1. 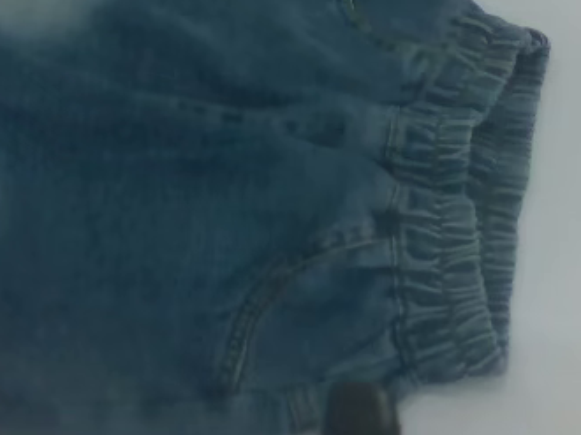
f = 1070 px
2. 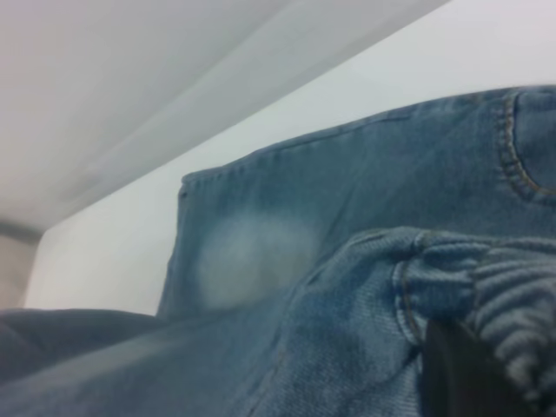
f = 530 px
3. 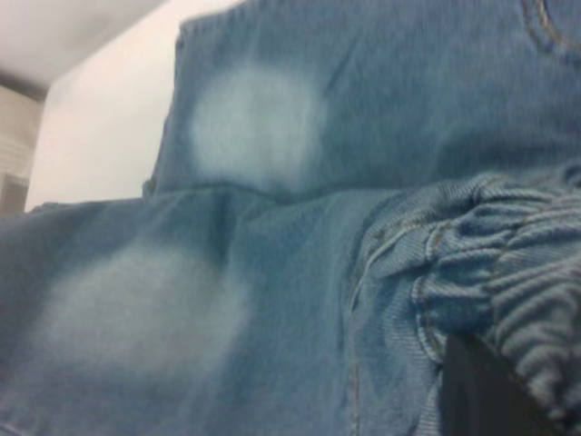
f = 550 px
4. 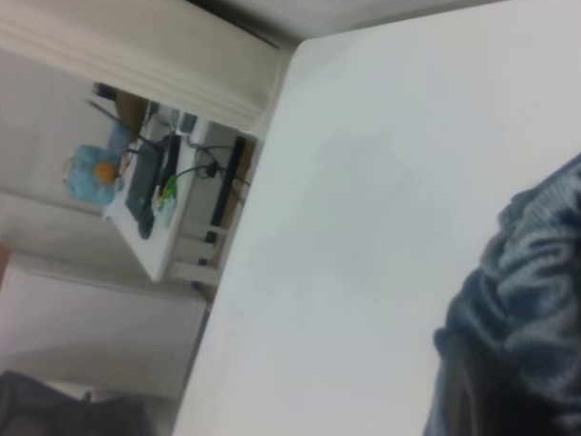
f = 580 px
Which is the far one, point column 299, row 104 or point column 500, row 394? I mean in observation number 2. Point column 299, row 104.
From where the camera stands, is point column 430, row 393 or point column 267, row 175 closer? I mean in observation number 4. Point column 430, row 393.
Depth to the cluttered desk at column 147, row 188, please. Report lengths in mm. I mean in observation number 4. 2032 millimeters.
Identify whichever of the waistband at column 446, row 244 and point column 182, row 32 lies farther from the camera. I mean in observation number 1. Point column 182, row 32.
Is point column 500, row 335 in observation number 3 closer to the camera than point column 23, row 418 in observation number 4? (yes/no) Yes.
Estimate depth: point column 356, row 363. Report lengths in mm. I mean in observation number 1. 467 millimeters.
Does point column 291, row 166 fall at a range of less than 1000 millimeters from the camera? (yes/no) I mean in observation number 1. Yes.
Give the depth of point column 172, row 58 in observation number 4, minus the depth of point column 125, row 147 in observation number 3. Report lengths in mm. 146 millimeters.
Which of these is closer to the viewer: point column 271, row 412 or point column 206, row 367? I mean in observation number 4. Point column 271, row 412.
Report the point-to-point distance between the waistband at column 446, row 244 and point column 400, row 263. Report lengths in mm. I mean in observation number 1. 24 millimeters.
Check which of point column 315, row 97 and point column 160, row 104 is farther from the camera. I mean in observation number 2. Point column 160, row 104.
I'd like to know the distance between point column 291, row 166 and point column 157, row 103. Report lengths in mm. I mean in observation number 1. 85 millimeters.
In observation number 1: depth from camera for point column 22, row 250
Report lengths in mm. 505 millimeters.
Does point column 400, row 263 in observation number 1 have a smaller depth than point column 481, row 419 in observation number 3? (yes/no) No.
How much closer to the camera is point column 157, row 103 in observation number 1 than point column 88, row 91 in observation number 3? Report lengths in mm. 262 millimeters.
